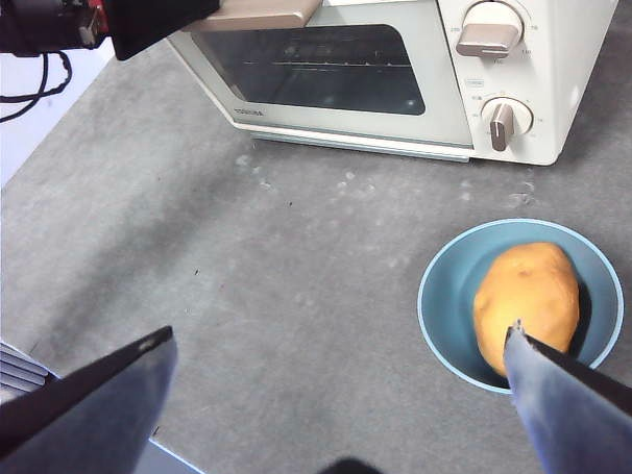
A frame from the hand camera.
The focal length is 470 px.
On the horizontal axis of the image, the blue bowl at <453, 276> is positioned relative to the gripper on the right.
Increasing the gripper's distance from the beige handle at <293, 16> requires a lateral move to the right.
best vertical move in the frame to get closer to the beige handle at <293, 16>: up
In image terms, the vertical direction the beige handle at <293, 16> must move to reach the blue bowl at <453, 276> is down.
